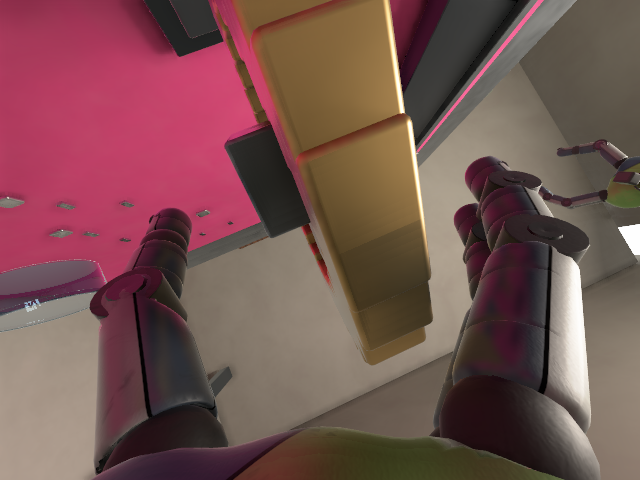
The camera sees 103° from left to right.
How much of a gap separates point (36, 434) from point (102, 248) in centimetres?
65.4

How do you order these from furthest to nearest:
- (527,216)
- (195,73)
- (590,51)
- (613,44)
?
(590,51)
(613,44)
(195,73)
(527,216)

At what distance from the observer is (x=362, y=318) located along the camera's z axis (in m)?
0.064

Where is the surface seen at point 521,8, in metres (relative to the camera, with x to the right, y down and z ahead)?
(0.236, -0.271, 0.300)

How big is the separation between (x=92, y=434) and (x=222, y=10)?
128.9 centimetres

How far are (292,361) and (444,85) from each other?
1.641 metres

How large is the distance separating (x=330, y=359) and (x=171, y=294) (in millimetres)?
1734

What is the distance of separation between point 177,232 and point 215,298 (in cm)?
173.5

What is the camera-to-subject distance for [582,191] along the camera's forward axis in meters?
1.838

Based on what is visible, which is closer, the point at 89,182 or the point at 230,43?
the point at 230,43

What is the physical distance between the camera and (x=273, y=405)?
5.247 feet

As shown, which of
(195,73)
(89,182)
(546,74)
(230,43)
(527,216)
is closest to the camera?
(527,216)

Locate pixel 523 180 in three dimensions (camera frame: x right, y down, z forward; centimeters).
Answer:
(7.0, -2.0, 8.8)

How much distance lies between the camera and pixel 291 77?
38 millimetres

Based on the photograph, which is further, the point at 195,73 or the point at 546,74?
the point at 546,74

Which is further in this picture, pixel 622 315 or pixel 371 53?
pixel 622 315

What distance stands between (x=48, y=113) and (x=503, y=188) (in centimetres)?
35.1

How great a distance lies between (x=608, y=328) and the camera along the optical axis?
49.07 inches

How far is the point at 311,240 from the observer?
0.176m

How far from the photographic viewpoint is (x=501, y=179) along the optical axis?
9.1 cm

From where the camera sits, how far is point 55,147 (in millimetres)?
265

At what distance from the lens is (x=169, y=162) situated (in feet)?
1.185

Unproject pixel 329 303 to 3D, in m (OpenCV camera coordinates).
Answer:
(0.063, 0.420, 1.694)
